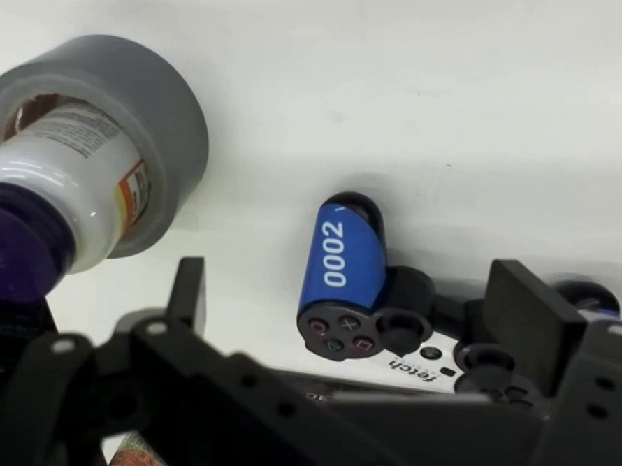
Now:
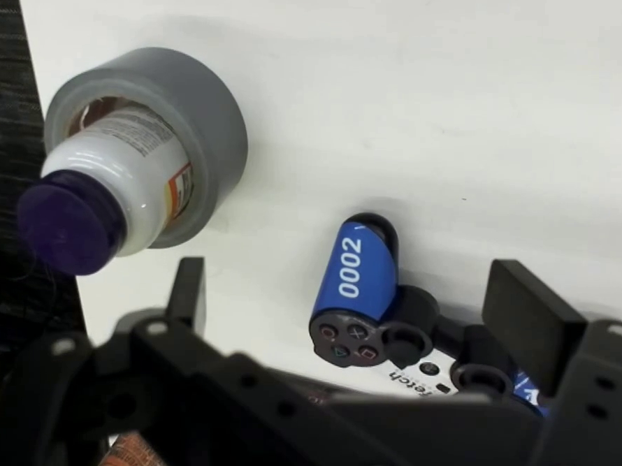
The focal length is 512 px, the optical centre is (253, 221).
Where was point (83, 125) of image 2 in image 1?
[19, 130]
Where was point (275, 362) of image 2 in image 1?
[270, 362]
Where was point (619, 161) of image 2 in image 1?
[614, 105]
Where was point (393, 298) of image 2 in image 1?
[384, 283]
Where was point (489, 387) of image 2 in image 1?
[497, 367]
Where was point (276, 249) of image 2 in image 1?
[253, 242]
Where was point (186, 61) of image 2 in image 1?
[128, 46]
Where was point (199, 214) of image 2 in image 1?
[161, 214]
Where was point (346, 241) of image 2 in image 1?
[326, 226]
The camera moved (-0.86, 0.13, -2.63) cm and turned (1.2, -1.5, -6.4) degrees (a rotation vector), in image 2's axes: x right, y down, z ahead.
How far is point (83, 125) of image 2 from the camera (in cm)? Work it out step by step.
Match in image 1: (19, 130)
Lens distortion: small
Without the rotation = (19, 130) rotated by (-1.2, 1.5, 6.4) degrees = (47, 118)
Parallax in x = 47 - 83 = -36 px
Pixels from centre = 47 - 253 = -206 px
Depth = (focal length * move right - pixels from centre * move ahead) / parallax = (512 * (-0.86) - (-206) * (-2.63)) / (-36) = (-440.32 - 541.78) / (-36) = -982.1 / (-36) = 27.3 cm
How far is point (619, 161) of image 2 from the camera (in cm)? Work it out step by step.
Match in image 1: (614, 105)
Lens distortion: small
Without the rotation = (614, 105) rotated by (-1.2, 1.5, 6.4) degrees = (643, 156)
Parallax in x = 643 - 619 = 24 px
Pixels from centre = 643 - 253 = 390 px
Depth = (focal length * move right - pixels from centre * move ahead) / parallax = (512 * (-0.86) - 390 * (-2.63)) / 24 = (-440.32 - (-1025.7)) / 24 = 585.38 / 24 = 24.4 cm
